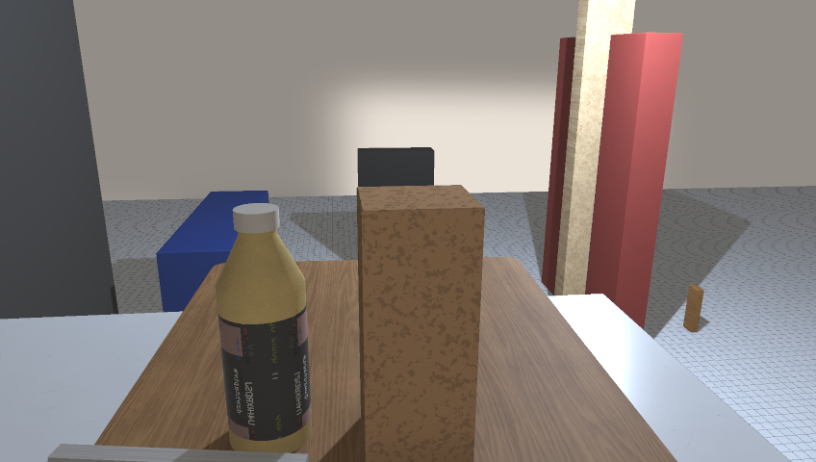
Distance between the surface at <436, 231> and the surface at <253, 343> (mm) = 144
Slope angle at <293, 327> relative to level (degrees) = 90
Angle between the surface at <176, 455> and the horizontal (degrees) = 0
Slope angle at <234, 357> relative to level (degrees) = 90
